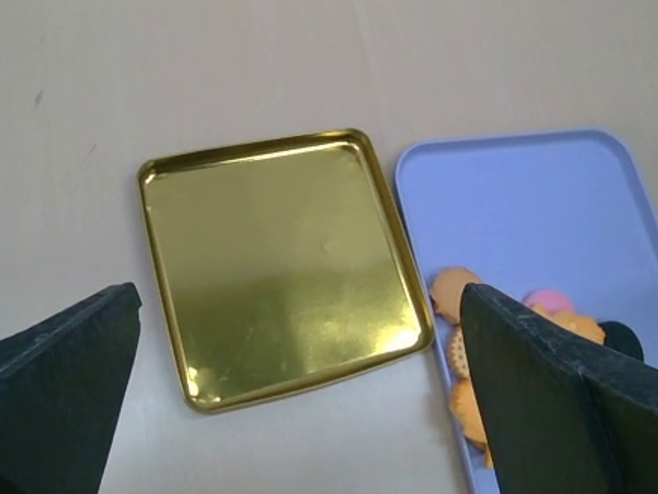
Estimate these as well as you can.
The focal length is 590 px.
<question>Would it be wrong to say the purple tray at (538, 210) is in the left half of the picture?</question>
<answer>Yes.</answer>
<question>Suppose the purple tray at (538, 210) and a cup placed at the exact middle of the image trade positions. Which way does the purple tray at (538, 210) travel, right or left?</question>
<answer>Left.</answer>
